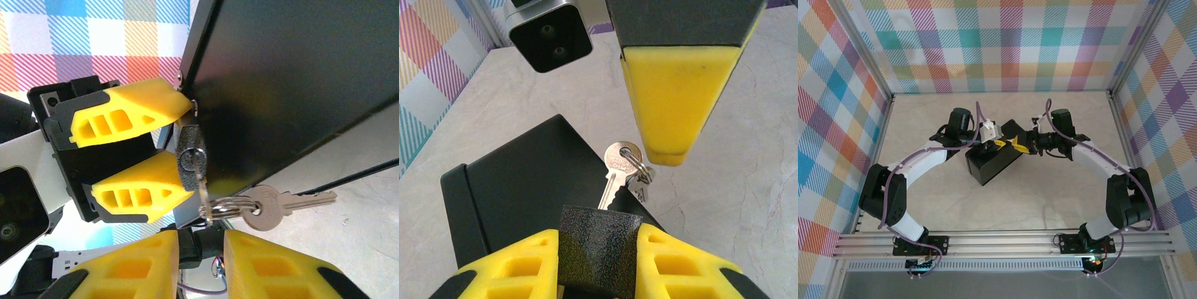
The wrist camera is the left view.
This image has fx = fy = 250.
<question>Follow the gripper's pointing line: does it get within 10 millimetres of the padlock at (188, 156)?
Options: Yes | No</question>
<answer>No</answer>
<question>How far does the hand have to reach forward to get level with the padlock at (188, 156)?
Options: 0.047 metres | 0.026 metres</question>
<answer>0.026 metres</answer>
